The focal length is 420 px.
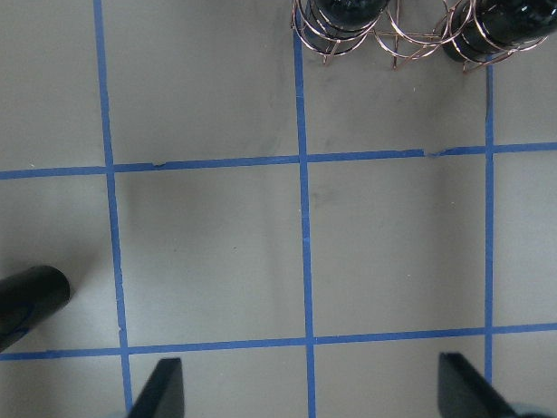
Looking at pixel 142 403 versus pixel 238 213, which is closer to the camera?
pixel 142 403

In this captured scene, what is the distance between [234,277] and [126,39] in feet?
1.06

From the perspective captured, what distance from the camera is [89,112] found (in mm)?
519

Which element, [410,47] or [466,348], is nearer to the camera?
[410,47]

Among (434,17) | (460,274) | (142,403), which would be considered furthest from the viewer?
(460,274)

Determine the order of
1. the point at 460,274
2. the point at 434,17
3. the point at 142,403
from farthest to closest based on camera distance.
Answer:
the point at 460,274 > the point at 434,17 > the point at 142,403

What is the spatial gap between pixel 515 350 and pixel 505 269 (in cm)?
11.2

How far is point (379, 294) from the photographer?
0.55m

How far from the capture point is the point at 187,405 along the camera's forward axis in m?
0.56

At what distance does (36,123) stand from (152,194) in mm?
167

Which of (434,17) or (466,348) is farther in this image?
(466,348)

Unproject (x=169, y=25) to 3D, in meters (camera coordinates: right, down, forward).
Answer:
(-0.133, -0.223, 0.509)

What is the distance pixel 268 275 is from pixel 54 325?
287 millimetres

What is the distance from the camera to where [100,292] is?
1.780ft

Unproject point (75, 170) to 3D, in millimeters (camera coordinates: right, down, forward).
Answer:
(-255, -48, 526)

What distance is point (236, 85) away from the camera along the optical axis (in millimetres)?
517

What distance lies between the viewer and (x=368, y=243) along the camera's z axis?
540 mm

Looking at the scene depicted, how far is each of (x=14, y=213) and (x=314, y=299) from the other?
0.40 metres

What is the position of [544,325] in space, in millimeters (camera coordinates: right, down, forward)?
(354, 154, 554)

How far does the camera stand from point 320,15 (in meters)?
0.39

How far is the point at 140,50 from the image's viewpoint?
51.2 cm

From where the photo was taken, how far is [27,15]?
0.51m

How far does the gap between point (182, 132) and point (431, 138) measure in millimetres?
313
